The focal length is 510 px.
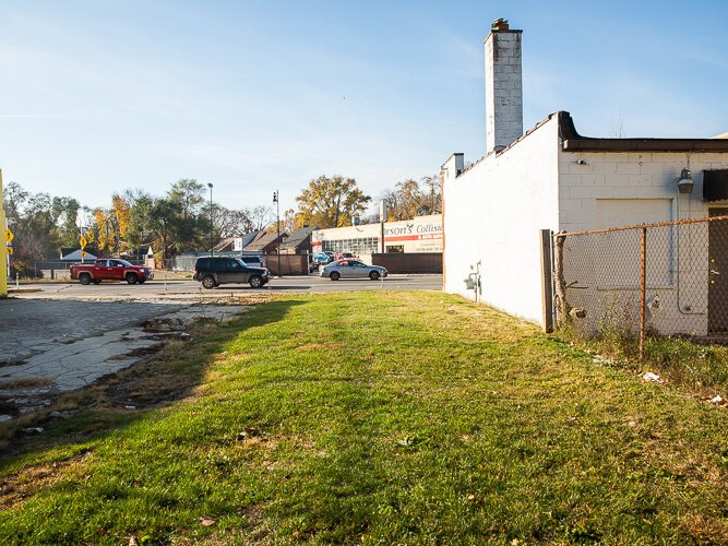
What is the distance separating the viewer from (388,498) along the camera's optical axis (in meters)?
3.18

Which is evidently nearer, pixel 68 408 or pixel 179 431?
pixel 179 431

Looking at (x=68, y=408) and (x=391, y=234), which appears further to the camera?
(x=391, y=234)

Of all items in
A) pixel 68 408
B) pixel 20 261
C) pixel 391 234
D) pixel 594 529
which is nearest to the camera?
pixel 594 529

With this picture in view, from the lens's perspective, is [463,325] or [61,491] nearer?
[61,491]

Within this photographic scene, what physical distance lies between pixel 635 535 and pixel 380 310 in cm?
995

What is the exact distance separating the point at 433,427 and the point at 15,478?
3.20 metres

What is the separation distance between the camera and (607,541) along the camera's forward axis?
2.77 m

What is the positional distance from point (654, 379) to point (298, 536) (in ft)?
16.3

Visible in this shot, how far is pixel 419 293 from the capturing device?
60.8ft

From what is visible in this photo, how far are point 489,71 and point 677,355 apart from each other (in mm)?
8914

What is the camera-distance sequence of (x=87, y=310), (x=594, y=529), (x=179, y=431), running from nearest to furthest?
(x=594, y=529) < (x=179, y=431) < (x=87, y=310)

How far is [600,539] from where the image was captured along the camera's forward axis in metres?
2.78

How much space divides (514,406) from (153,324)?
987 centimetres

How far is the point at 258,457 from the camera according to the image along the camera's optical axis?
3868 millimetres

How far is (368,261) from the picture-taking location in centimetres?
4517

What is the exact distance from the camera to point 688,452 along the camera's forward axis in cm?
385

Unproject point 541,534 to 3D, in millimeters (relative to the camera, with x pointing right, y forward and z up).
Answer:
(989, 2839, -1455)

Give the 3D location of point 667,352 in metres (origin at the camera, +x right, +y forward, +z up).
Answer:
(4.31, 7.28, -1.13)

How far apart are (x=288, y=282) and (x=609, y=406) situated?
28.8 m

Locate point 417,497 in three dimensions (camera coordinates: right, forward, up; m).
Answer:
(0.33, 3.18, -1.41)

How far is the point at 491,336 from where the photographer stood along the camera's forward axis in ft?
28.3

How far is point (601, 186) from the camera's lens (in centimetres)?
920
